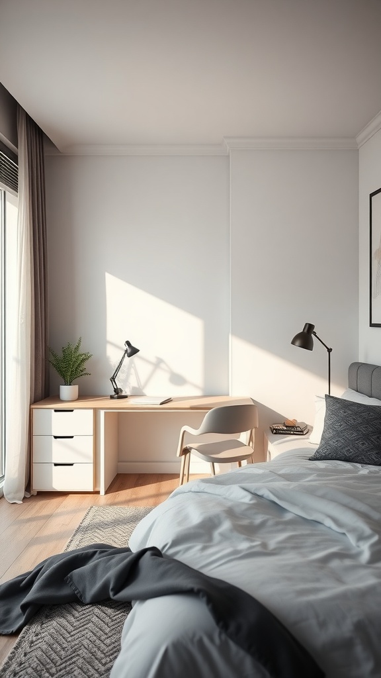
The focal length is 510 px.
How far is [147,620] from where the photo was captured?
1.35 metres

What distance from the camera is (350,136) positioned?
13.2ft

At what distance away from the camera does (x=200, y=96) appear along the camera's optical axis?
130 inches

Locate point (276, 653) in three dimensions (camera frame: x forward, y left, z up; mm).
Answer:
(1123, -189, -688)

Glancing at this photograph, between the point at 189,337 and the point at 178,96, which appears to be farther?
the point at 189,337

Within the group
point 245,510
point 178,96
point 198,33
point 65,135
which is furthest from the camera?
point 65,135

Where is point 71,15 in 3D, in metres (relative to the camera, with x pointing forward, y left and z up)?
(2.42, 0.56, 1.52)

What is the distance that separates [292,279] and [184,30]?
6.85 feet

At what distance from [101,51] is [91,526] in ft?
8.85

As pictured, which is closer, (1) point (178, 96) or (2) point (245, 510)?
(2) point (245, 510)

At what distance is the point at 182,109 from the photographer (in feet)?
11.5

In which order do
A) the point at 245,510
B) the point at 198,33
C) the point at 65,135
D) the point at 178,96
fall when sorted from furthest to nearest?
the point at 65,135 > the point at 178,96 > the point at 198,33 > the point at 245,510

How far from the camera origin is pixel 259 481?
2.19 m

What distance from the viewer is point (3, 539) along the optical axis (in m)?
2.94

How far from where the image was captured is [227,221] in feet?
14.0

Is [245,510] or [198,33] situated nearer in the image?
[245,510]

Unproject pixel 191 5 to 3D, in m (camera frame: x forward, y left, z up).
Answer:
(2.35, 0.00, 1.53)

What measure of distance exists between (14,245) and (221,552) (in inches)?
120

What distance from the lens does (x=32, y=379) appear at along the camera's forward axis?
3879 mm

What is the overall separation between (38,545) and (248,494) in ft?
4.85

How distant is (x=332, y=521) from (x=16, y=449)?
2571 millimetres

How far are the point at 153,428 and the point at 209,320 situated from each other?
1.02 meters

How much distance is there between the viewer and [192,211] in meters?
4.28
